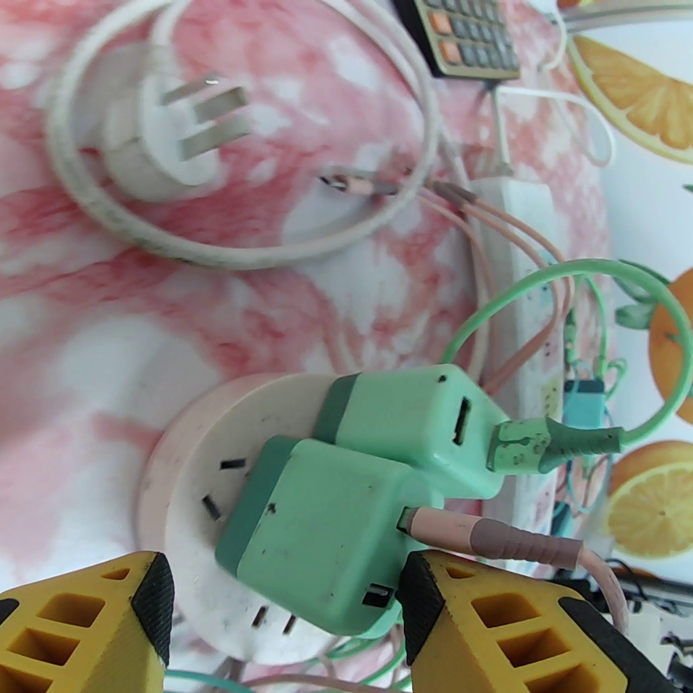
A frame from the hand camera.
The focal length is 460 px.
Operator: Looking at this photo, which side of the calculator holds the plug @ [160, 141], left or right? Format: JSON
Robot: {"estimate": "left"}
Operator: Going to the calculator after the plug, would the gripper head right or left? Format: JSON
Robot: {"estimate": "right"}
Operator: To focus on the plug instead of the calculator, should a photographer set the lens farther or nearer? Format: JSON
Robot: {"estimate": "nearer"}
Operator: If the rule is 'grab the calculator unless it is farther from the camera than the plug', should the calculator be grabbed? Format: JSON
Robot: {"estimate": "no"}
